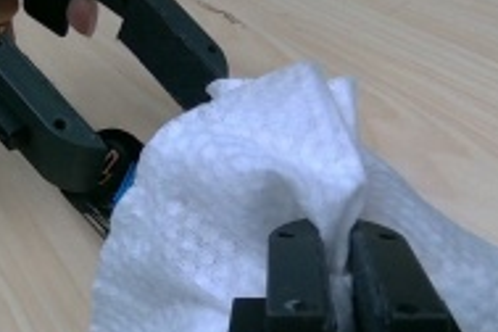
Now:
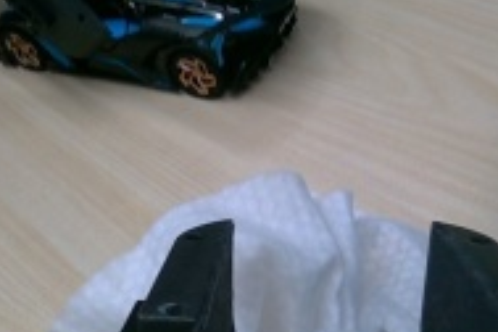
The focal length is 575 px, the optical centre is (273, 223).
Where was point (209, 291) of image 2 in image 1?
on the gripper
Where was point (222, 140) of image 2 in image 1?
out of view
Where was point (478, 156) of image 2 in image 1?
out of view
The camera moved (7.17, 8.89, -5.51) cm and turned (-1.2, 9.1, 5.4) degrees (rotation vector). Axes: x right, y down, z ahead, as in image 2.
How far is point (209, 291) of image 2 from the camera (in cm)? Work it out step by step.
In image 1: it moves with the camera, so can't triangulate
Estimated depth ≈ 7.7 cm
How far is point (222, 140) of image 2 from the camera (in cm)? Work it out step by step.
In image 1: out of view, so can't triangulate
Estimated depth ≈ 21.0 cm
